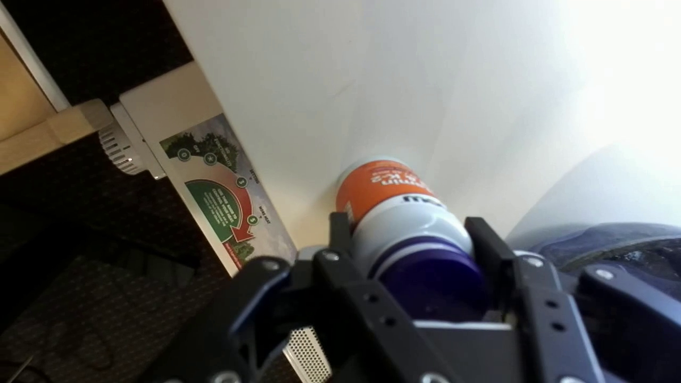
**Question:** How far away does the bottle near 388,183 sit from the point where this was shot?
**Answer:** Approximately 177 millimetres.

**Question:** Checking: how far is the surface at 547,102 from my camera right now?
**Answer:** Approximately 213 millimetres.

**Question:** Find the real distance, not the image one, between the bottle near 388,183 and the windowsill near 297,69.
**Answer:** Approximately 72 millimetres.

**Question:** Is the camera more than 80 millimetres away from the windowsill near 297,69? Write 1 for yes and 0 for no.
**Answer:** 1

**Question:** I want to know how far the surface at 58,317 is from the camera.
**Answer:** Approximately 1082 millimetres.

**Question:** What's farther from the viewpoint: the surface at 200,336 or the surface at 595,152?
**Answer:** The surface at 595,152.

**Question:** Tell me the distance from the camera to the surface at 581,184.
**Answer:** Approximately 236 millimetres.

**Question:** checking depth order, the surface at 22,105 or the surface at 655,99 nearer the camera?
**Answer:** The surface at 655,99.

